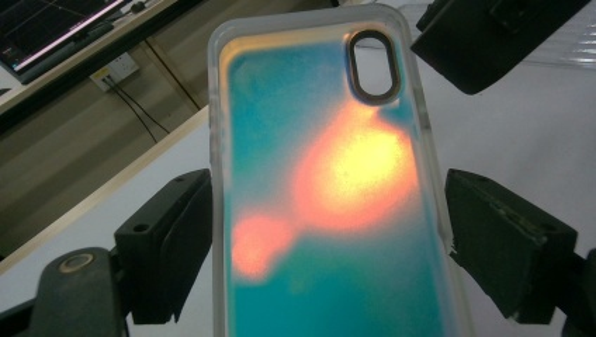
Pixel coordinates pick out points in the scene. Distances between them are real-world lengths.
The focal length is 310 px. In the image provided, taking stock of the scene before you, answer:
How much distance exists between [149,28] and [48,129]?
559mm

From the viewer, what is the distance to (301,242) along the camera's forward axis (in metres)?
0.087

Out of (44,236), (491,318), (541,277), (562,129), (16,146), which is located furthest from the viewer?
(16,146)

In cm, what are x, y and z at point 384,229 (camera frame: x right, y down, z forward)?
(2.4, 1.7, 8.6)

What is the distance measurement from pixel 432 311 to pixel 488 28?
0.075m

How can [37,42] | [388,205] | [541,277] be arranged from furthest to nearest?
[37,42]
[388,205]
[541,277]

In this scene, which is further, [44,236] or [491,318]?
[44,236]

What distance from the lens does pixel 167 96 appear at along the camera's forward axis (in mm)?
1387

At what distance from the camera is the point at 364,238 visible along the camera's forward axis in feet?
0.282

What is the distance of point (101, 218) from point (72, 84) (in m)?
1.117

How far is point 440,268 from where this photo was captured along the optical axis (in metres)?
0.083

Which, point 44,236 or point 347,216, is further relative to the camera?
point 44,236

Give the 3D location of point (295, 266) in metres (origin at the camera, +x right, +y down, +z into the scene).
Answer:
(-0.001, 0.027, 0.085)

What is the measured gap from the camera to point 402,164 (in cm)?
9.0

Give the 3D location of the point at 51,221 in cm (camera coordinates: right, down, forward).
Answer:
(-104.4, 22.1, 127.7)

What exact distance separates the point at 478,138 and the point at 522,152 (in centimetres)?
2.6

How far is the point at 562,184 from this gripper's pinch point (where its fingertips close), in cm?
13.4

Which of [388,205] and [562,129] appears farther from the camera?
[562,129]

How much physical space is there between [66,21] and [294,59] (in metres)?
1.748

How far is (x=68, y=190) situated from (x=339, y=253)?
5.069 feet

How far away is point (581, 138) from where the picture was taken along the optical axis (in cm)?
16.9

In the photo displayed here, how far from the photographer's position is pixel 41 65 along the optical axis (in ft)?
4.355

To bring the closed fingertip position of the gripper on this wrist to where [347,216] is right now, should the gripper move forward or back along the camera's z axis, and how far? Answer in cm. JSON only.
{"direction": "back", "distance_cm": 2.6}

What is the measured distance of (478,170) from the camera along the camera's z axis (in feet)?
0.598

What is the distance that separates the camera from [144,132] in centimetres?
137.0

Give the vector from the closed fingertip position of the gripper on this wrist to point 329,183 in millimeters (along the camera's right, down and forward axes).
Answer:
(0, -3, -23)

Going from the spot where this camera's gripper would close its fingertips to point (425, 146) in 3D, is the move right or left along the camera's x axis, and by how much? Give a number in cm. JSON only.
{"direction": "right", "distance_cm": 2.8}
